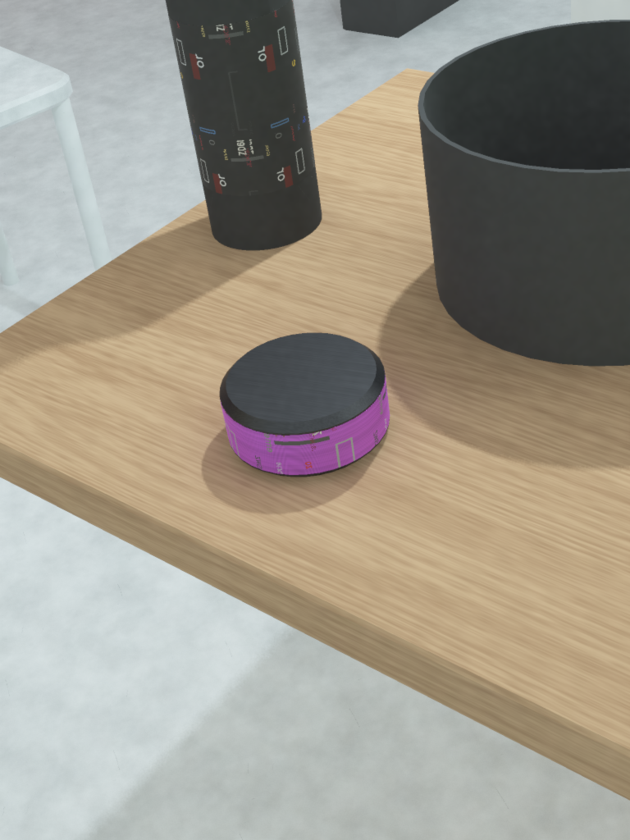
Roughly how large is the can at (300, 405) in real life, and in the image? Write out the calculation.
True size ≈ 8.2 cm
Edge pixels: (224, 416), (386, 393)
Size in pixels = √((386 − 224)² + (416 − 393)²) = 164 px
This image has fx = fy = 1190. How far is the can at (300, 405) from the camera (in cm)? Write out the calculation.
Depth = focal length × true size / size in pixels = 1190 × 8.2 / 164 = 59.5 cm
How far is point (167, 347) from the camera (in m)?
0.70
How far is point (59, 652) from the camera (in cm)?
140.7
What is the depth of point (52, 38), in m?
3.15
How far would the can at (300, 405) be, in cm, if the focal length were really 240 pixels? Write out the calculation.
Depth = focal length × true size / size in pixels = 240 × 8.2 / 164 = 12.0 cm
